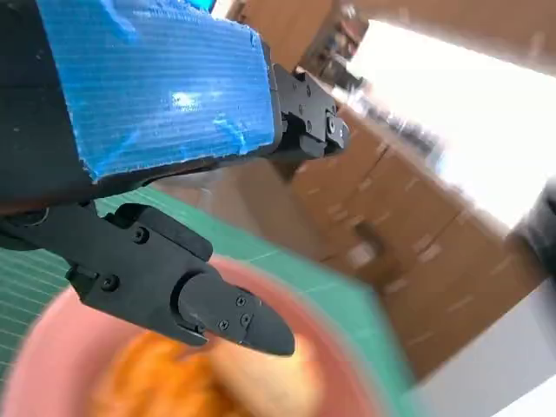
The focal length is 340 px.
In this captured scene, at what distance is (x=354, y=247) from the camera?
2.046 meters

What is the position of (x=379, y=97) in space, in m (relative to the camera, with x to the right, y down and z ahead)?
(0.834, -0.922, 2.771)

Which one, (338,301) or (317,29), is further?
(317,29)

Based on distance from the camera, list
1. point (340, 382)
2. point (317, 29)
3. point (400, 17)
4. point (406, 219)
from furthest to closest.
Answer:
point (317, 29)
point (400, 17)
point (406, 219)
point (340, 382)

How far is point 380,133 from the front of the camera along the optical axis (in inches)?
88.60

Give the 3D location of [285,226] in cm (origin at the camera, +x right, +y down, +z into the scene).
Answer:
(5.6, 10.4, 228.3)

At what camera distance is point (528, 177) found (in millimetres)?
1755

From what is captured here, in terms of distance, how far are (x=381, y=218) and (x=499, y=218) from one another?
23.87 inches

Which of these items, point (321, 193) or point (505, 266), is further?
point (321, 193)

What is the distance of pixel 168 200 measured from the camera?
44.3 cm

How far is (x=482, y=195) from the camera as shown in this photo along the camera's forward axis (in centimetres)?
185.3

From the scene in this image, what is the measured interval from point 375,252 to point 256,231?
2.284 feet

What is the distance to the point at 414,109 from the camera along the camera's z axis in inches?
96.74

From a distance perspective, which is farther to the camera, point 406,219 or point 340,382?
point 406,219

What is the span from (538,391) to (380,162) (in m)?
1.628

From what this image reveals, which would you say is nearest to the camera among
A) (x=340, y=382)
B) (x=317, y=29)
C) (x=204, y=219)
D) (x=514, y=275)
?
(x=340, y=382)

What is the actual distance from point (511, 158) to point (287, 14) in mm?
2750

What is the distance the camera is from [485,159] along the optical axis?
1.957 metres

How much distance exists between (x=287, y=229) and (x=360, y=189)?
1.780 feet

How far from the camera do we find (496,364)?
784mm

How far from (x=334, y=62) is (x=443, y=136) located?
5.286 feet

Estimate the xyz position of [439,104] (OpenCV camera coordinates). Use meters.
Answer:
(1.102, -0.720, 2.299)

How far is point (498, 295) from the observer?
1451 millimetres
